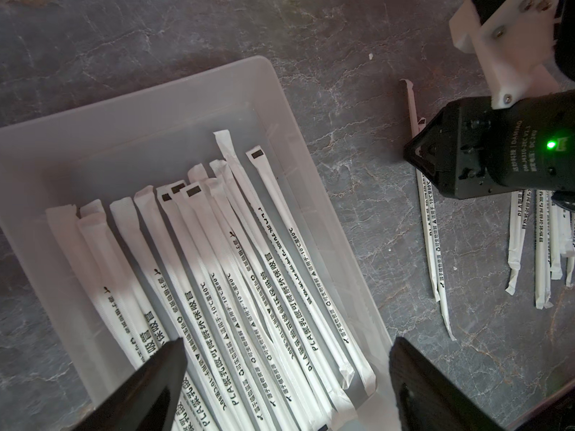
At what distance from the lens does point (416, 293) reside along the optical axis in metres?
0.267

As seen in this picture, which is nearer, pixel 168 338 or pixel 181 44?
pixel 168 338

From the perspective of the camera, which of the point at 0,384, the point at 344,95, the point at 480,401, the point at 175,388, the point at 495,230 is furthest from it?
the point at 495,230

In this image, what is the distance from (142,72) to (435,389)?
25.8 cm

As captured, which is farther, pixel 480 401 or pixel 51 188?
pixel 480 401

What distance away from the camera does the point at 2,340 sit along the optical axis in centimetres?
15.6

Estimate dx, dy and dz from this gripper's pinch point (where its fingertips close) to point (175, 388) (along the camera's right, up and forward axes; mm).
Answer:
(-40, -10, -7)

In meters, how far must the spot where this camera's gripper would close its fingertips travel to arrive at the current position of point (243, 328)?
0.112

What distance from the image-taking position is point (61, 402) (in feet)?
0.536

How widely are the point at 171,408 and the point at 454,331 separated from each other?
0.309 m

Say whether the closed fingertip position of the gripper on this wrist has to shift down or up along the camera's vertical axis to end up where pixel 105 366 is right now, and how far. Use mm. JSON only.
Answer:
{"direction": "down", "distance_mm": 52}

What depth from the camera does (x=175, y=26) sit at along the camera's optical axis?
0.682ft

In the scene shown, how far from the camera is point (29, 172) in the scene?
0.546 feet

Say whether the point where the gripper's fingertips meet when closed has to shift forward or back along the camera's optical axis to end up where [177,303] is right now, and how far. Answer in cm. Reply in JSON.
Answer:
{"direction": "forward", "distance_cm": 9.1}

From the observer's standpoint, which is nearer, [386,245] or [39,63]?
[39,63]

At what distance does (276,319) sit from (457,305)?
0.223m

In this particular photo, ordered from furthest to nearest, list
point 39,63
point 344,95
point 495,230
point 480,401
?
1. point 495,230
2. point 480,401
3. point 344,95
4. point 39,63

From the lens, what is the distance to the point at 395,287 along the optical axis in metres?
0.258

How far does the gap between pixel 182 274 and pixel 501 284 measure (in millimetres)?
380

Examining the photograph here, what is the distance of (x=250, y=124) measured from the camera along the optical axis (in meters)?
0.219

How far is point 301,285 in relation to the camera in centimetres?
21.3

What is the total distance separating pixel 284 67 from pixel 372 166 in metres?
0.131

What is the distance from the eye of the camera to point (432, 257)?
27.8 centimetres

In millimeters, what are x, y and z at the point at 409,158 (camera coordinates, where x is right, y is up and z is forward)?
(134, 59, 267)

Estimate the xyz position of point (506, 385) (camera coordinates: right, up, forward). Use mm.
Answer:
(270, -196, 301)

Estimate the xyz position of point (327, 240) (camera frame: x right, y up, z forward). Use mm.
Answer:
(36, -22, 222)

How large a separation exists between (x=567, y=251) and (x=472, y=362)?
0.233m
